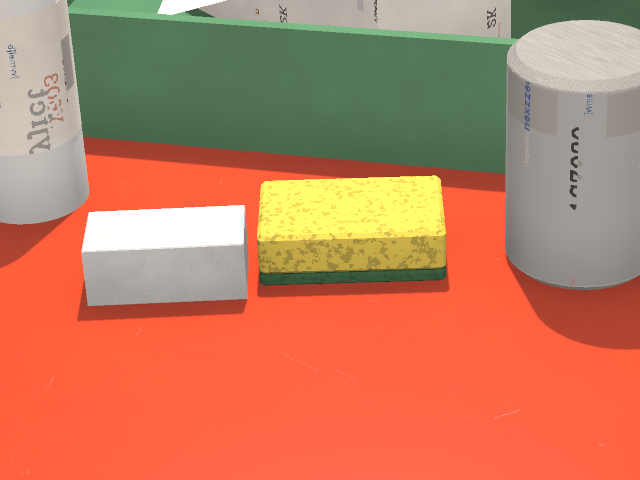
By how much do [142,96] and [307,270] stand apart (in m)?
0.183

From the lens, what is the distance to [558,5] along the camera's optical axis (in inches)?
45.80

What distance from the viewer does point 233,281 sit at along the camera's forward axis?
2.880 ft

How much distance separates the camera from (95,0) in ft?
3.941

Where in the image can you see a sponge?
[351, 230]

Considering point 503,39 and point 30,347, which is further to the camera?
point 503,39

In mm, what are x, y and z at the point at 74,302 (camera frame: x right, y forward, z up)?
(-118, 888, -30)

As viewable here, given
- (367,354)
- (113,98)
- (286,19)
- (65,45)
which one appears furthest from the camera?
(286,19)

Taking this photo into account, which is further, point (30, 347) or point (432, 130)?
point (432, 130)

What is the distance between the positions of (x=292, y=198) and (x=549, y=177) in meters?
0.134

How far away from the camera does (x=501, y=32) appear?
1.099 metres

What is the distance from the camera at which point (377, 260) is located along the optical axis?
88.5cm

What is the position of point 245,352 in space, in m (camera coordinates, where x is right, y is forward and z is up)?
(-0.034, 0.844, -0.051)

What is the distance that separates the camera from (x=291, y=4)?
109.4 cm

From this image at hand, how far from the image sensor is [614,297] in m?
0.872

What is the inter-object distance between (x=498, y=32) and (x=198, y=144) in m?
0.201

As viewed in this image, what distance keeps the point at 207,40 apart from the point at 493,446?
0.316 metres

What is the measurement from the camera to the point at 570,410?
79.5 centimetres
